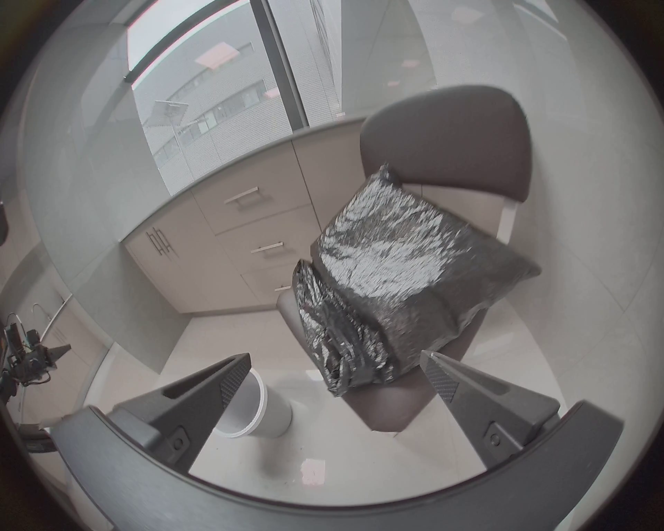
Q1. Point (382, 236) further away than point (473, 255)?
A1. yes

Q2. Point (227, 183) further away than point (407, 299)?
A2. yes

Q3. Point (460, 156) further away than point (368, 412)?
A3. yes

